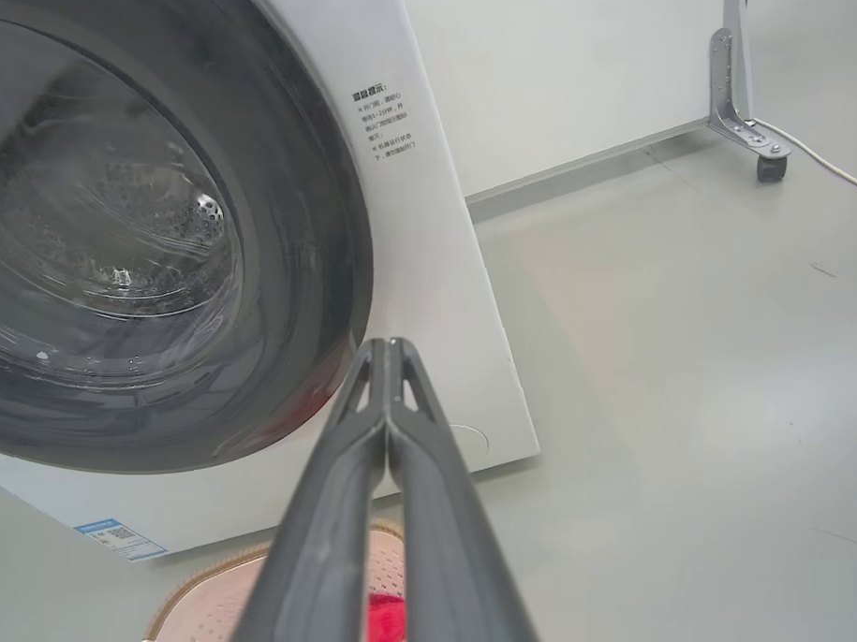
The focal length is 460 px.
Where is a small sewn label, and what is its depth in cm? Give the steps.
Pixel: (385, 125)
Edges: (357, 127), (408, 116)
Size in the image = sqrt((408 - 357)**2 + (127 - 116)**2) = 52 px
True size ~ 3.5 cm
Depth = focal length * true size / size in the image = 460 * 3.5 / 52 = 31.0 cm
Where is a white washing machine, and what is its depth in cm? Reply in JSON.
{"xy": [135, 203], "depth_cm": 37.1}
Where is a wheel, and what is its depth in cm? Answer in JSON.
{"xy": [772, 167], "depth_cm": 76.8}
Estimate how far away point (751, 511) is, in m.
0.444
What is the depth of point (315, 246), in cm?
33.8
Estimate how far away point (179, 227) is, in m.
0.387
